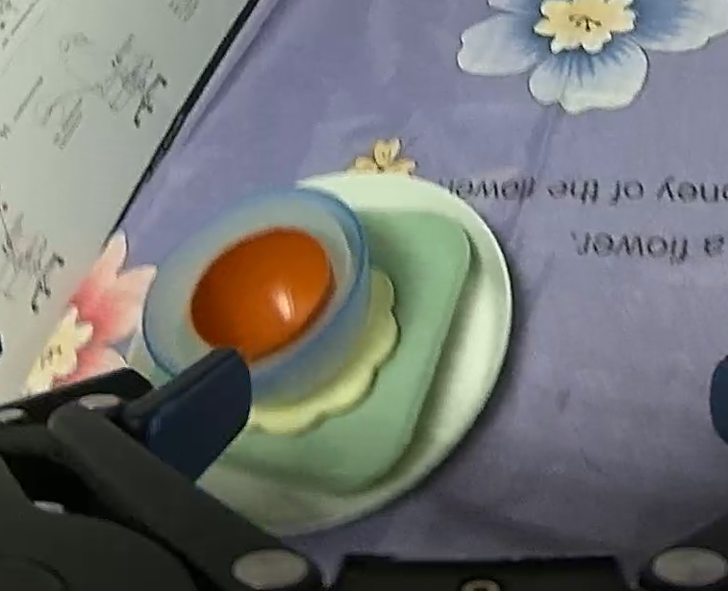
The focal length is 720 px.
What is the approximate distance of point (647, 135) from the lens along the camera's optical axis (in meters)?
0.330

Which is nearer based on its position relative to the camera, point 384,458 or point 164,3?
point 384,458

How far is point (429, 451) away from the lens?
0.265 meters

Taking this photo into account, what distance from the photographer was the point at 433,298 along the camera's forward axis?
0.306m

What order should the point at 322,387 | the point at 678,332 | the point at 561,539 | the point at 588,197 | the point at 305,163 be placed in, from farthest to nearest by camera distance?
the point at 305,163
the point at 588,197
the point at 322,387
the point at 678,332
the point at 561,539

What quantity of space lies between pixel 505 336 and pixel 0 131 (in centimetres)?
36.2

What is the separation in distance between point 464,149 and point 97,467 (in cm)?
32.1

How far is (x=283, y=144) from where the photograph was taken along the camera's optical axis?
0.433 m

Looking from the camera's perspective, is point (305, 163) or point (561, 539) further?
point (305, 163)

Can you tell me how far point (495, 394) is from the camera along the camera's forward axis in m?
0.282

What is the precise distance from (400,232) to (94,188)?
0.255 metres

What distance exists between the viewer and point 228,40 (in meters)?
0.540

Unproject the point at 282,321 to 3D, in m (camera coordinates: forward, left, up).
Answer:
(0.318, 0.037, -0.012)

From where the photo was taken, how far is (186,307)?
30.5cm

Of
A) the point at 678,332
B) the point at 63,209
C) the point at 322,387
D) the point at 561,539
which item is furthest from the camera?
the point at 63,209

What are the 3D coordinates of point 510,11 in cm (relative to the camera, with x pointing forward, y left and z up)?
(43.4, -9.3, 18.6)

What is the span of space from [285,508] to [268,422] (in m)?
0.038

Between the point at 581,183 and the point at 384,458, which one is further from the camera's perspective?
the point at 581,183

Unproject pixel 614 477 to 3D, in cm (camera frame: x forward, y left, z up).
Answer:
(24.3, -8.8, -6.8)

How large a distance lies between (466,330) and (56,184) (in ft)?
1.036

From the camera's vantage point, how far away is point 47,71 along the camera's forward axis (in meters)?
0.446

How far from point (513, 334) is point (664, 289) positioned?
0.066 meters

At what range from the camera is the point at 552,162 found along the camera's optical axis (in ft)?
1.124
